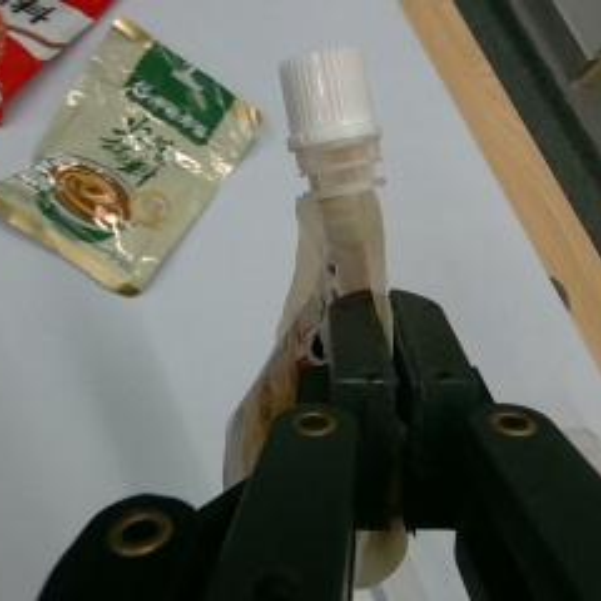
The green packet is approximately seventeen centimetres in width.
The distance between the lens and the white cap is ten centimetres.
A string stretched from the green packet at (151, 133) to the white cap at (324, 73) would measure thirty-five centimetres.
